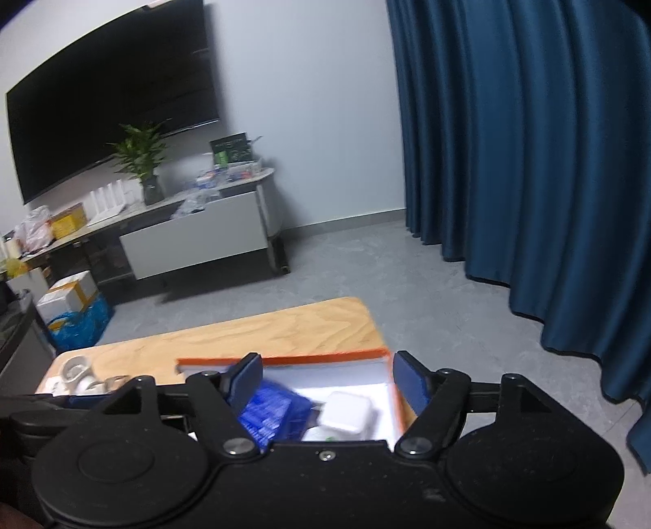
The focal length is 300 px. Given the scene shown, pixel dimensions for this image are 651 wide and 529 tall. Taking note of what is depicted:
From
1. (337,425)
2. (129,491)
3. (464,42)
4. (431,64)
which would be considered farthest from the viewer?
(431,64)

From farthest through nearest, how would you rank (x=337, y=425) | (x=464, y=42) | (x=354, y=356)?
(x=464, y=42), (x=354, y=356), (x=337, y=425)

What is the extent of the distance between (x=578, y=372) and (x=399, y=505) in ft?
2.941

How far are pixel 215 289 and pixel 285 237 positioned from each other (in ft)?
1.628

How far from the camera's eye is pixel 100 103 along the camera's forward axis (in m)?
0.923

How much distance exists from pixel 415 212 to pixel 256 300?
831 millimetres

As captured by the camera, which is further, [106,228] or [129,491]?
[106,228]

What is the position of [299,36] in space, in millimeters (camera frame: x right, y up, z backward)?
(-141, 1166, -1049)

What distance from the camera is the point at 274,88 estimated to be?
1171mm

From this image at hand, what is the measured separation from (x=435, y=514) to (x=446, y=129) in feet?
3.825

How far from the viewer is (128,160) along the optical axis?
999 mm

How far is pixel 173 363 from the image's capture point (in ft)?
1.119

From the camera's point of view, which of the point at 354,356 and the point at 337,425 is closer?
the point at 337,425

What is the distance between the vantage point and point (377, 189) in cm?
152.2

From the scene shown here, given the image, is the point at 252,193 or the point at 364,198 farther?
the point at 364,198

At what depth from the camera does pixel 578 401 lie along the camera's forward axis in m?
0.531

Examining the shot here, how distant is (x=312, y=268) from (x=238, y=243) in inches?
13.94

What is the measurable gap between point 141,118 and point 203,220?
67.7cm

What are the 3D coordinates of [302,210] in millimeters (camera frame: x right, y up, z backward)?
(-140, 393, -1514)

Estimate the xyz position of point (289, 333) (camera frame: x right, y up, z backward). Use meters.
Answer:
(-0.051, -0.057, -0.372)

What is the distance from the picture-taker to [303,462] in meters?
0.052

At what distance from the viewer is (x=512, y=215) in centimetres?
83.9

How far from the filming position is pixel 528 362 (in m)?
0.686
